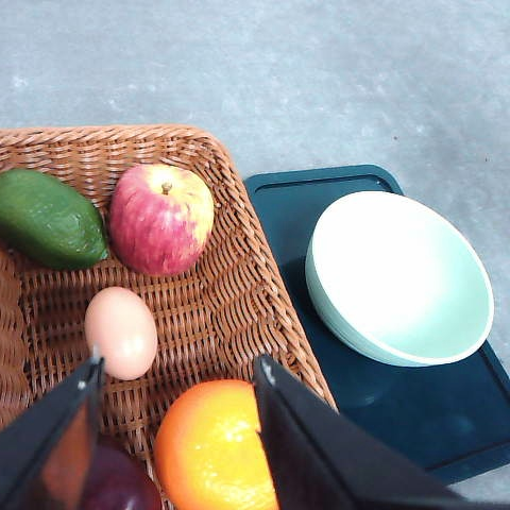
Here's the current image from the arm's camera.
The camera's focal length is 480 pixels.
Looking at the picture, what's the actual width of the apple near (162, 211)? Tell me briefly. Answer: About 6.8 cm across.
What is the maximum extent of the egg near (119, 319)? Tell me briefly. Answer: Best guess, 5.5 cm.
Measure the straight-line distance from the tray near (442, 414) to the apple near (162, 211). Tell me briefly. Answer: About 25.9 cm, straight-line.
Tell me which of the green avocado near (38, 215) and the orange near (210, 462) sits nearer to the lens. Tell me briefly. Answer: The orange, I think.
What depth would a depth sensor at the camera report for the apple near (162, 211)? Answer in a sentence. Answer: The camera is 29.8 cm from the apple near (162, 211).
